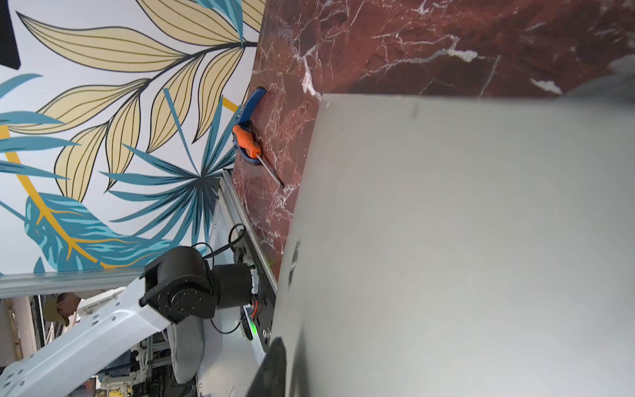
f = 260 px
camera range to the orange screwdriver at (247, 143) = 45.2 cm.
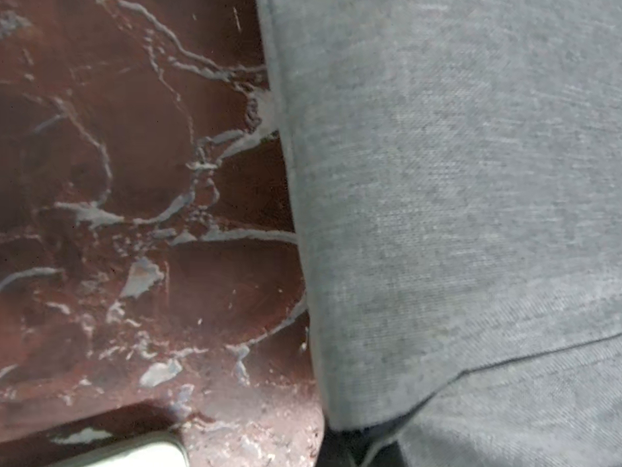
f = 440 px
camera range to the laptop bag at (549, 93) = 11.7 cm.
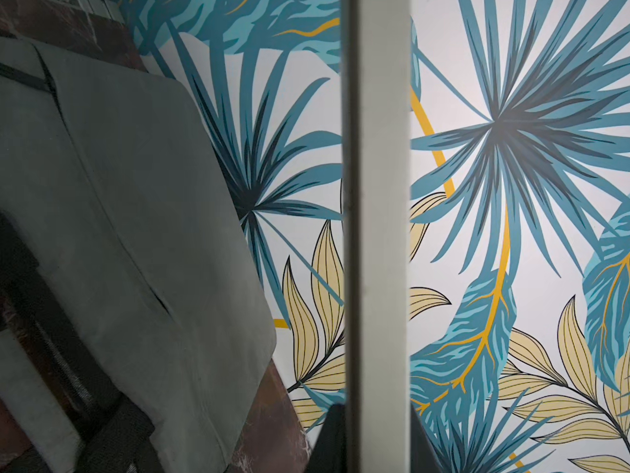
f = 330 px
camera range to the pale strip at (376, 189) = 5.3 cm.
